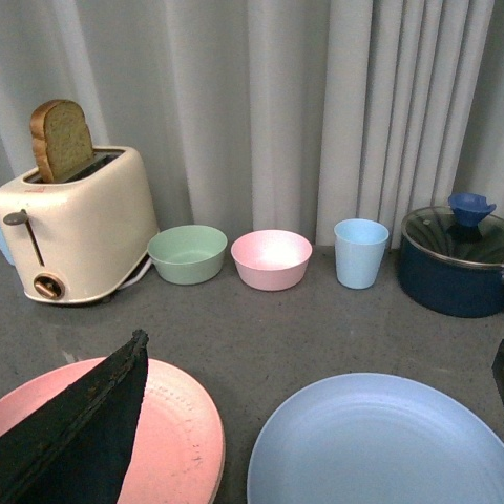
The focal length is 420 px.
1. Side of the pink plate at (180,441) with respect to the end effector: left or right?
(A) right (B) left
B
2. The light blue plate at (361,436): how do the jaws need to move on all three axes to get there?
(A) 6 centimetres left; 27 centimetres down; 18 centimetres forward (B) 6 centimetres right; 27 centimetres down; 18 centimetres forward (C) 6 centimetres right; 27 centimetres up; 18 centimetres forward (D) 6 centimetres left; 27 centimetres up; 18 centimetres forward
B
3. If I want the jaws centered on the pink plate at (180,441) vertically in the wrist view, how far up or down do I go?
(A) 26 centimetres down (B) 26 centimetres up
A
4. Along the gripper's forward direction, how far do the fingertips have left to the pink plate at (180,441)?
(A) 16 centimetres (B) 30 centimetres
A
